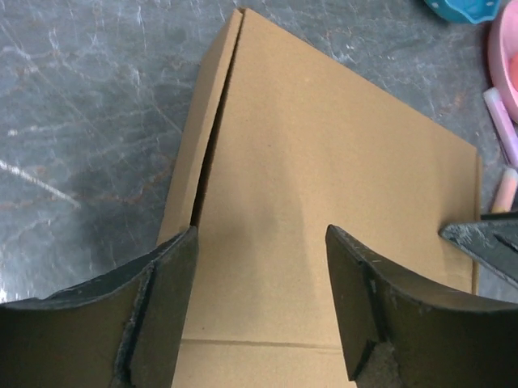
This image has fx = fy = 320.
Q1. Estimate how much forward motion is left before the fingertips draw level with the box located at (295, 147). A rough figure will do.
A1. 6 cm

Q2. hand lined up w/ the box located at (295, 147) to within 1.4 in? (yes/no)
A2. yes

